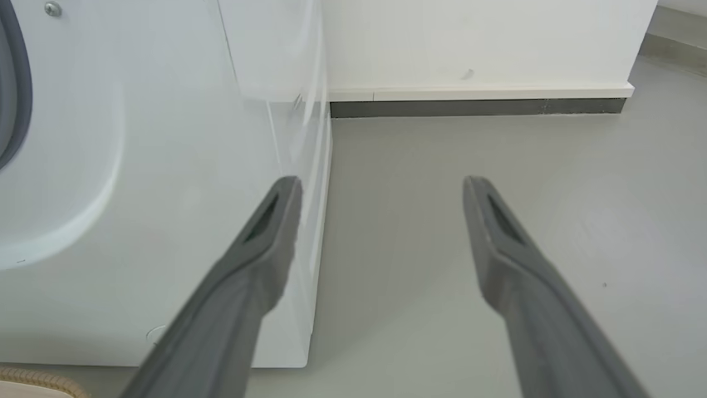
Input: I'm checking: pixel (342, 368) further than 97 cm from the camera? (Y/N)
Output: N
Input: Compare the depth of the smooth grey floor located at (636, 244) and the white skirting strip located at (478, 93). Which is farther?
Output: The white skirting strip
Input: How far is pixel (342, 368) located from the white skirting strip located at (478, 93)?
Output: 65.0 cm
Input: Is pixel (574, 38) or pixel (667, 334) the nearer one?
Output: Pixel (667, 334)
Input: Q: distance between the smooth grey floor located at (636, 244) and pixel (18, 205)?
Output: 81.5 cm
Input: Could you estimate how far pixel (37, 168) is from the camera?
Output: 32.5 cm
